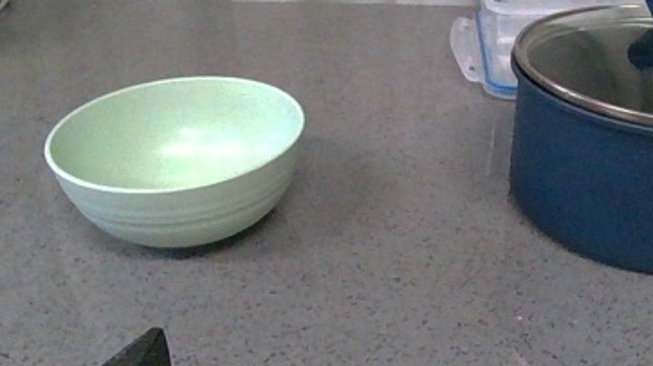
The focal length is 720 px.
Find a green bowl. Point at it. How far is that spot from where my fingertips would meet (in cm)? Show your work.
Where the fingertips would meet: at (450, 348), depth ≈ 10.0 cm
Green bowl: at (166, 161), depth ≈ 43.5 cm
Forward = object depth − fingertip depth = 43.5 − 10.0 = 33.5 cm
Right of the fingertips ≈ -14.6 cm
Down from the fingertips ≈ -3.8 cm
Distance = √(forward² + right² + down²) = √(33.5² + (-14.6)² + (-3.8)²) = 36.7 cm
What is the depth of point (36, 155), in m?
0.48
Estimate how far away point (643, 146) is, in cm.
32.9
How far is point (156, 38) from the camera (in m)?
0.68
